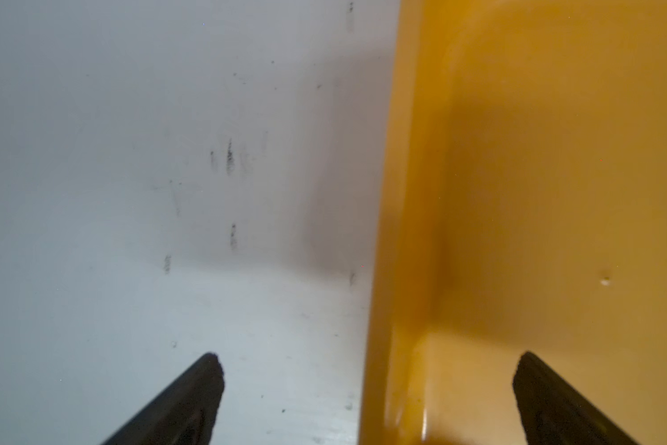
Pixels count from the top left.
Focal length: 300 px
Prompt: Tell me if the yellow tub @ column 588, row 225 is further right than the fingers.
1) Yes
2) No
Response: 1) Yes

Prompt: Distance the end effector must still advance to come level with the yellow tub?
1) 1.5 inches
2) 0.2 inches
3) 0.8 inches
4) 0.4 inches
Response: 1) 1.5 inches

Prompt: Up or down in the image to point at the yellow tub?
1) up
2) down
Response: 1) up

